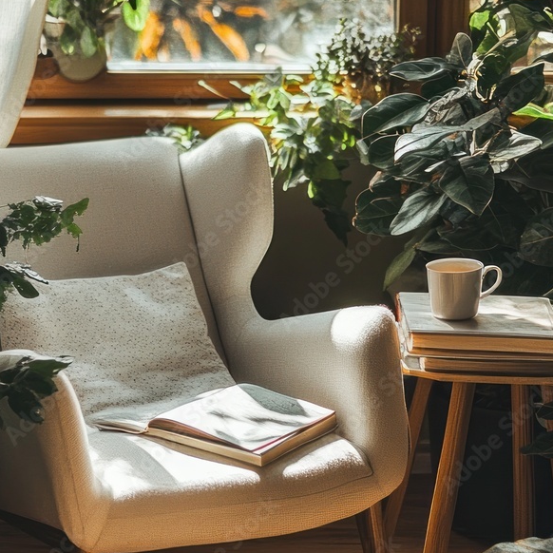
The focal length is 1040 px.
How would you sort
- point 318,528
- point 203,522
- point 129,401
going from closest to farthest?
point 203,522 → point 129,401 → point 318,528

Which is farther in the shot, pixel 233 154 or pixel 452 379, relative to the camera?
pixel 233 154

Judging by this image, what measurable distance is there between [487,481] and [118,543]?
98 cm

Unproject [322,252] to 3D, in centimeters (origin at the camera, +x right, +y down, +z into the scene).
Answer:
(12, -6, 268)

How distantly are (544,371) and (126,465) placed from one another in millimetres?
737

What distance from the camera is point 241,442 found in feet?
5.78

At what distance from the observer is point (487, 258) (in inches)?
88.4

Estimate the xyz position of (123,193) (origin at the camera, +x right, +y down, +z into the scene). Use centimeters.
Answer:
(-33, -18, 222)

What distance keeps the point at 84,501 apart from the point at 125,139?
3.12 feet

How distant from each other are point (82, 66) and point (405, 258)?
97 cm

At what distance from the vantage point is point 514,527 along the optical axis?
2.13 meters

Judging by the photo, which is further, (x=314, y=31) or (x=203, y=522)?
(x=314, y=31)

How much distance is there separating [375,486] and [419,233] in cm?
72

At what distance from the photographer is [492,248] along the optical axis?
218 cm

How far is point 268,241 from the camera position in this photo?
7.25ft

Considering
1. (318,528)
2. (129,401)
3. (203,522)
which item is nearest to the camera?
(203,522)

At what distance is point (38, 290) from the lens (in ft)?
6.73

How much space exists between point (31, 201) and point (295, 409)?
2.29ft

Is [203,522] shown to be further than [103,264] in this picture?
No

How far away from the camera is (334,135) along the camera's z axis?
2432 millimetres

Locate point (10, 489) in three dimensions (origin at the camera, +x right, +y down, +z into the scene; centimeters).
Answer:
(-45, 36, 174)

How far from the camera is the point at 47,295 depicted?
205 centimetres

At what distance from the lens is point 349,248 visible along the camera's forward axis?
8.82ft
